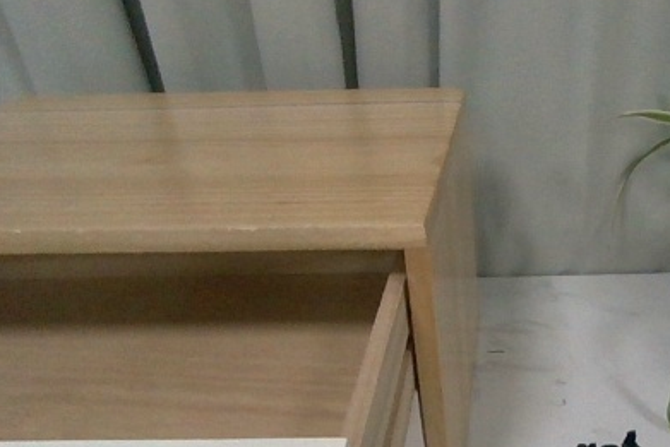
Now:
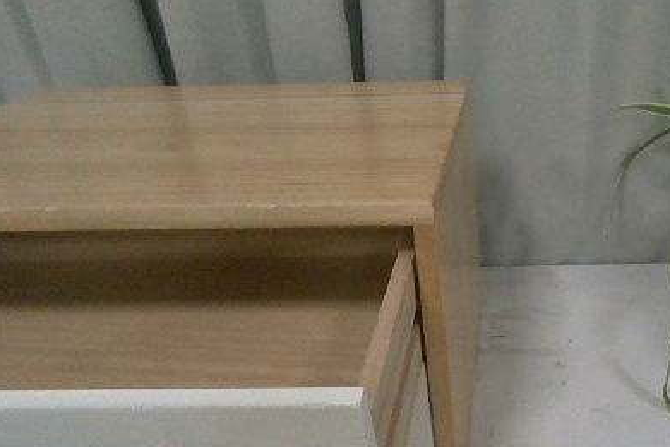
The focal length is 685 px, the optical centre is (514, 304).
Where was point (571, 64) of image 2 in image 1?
[572, 69]
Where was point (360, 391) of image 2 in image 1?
[343, 442]
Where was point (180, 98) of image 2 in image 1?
[166, 107]
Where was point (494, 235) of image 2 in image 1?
[492, 245]
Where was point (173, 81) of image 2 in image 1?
[159, 88]
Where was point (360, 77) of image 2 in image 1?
[353, 83]
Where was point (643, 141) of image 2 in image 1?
[646, 149]
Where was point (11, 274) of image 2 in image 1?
out of view
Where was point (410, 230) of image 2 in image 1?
[401, 253]
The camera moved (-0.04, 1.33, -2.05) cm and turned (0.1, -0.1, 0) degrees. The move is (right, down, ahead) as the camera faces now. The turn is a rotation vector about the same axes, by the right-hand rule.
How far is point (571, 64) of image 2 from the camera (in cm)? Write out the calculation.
Same point in image 1: (572, 69)
Lens distortion: small
Corrected for the turn = (572, 69) rotated by (-0.1, 0.1, 0) degrees = (573, 70)
Shift in y = 70 - 64 = 6 px, too small to triangulate
Estimated depth ≈ 61.1 cm
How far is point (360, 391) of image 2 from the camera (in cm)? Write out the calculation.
Same point in image 1: (343, 442)
Lens distortion: small
Corrected for the turn = (343, 442) rotated by (-0.1, 0.1, 0) degrees = (344, 443)
Shift in y = 443 - 391 = 52 px
Pixels from centre = 443 - 304 = 139 px
Depth = (focal length · move down - pixels from centre · move ahead) / shift = (685 · 1.33 - 139 · (-2.05)) / 52 = (911.05 - (-284.95)) / 52 = 1196 / 52 = 23.0 cm
